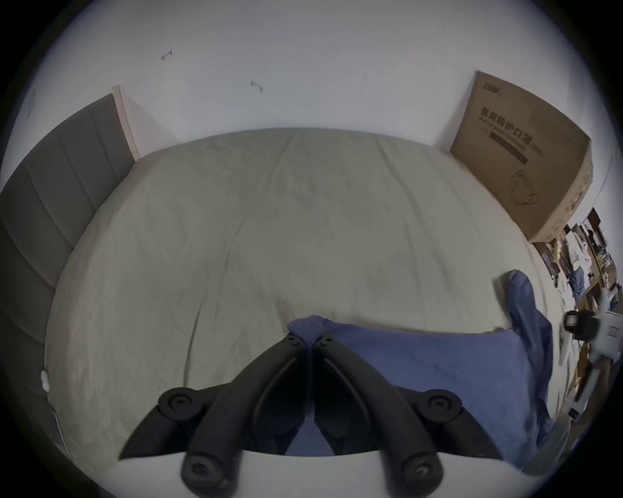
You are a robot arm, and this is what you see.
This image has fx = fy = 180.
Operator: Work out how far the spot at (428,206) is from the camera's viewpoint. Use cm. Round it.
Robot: 34 centimeters
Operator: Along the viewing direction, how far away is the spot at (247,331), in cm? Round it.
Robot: 18 centimeters
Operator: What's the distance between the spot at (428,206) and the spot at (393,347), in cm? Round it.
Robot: 31 centimeters
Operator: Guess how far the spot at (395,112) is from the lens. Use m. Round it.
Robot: 0.56 meters
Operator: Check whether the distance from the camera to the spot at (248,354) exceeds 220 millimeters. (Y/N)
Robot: N
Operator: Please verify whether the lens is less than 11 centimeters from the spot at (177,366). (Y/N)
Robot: N
